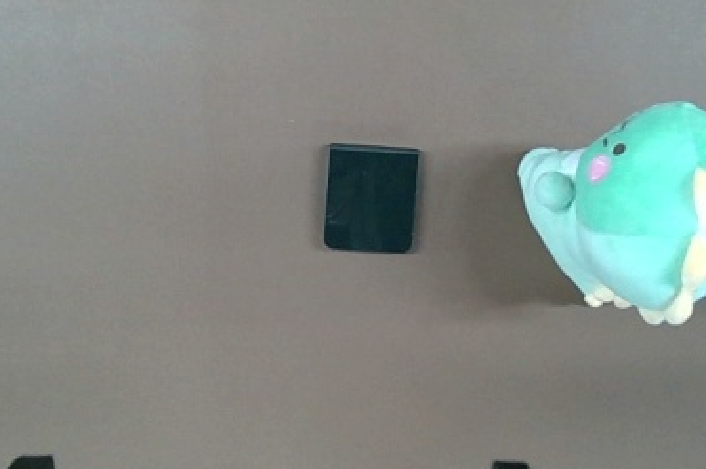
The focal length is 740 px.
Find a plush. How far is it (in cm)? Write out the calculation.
Position in the image: (649, 216)
Opposite edges: (617, 127), (688, 319)
Span in pixels = √((688 - 617)² + (319 - 127)²) = 205 px
Physical span ≈ 12.1 cm
Depth = focal length × physical span / span in pixels = 740 × 12.1 / 205 = 43.7 cm
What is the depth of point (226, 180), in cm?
60.2
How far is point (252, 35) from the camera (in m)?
0.586
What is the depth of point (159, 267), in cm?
61.4
